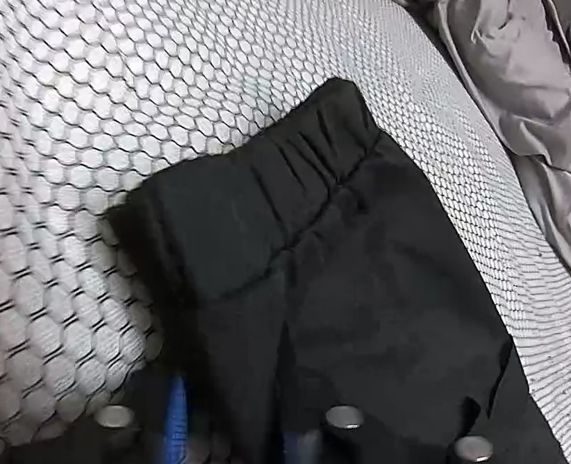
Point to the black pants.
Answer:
(311,274)

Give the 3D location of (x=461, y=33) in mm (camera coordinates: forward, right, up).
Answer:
(577, 284, 307)

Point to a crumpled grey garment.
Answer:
[506, 16]

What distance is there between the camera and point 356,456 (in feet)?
0.24

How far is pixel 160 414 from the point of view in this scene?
0.08 m

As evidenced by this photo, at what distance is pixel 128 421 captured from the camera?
0.08m

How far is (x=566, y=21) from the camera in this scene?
78.4 centimetres

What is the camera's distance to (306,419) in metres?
0.09

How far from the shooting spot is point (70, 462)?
0.06 meters

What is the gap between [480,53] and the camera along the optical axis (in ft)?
1.91

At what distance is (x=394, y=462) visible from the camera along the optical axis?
0.07 meters
